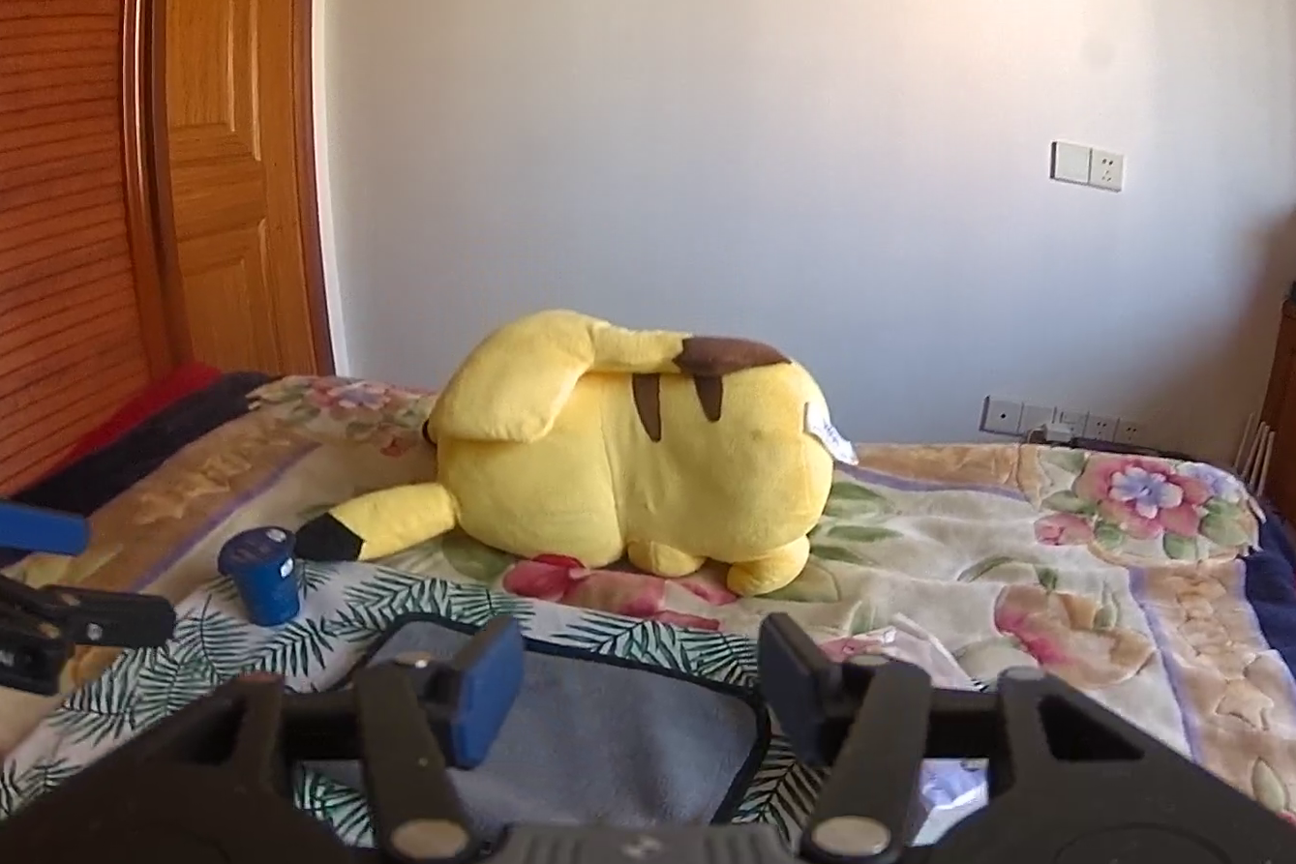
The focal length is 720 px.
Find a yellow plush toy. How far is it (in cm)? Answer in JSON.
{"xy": [584, 439], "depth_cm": 62.5}
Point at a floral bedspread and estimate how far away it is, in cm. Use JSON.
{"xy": [1100, 570], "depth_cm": 61.2}
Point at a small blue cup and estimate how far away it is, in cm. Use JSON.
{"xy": [261, 557], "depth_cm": 50.3}
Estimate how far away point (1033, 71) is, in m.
1.151
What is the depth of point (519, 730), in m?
0.427
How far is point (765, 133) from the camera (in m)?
1.381
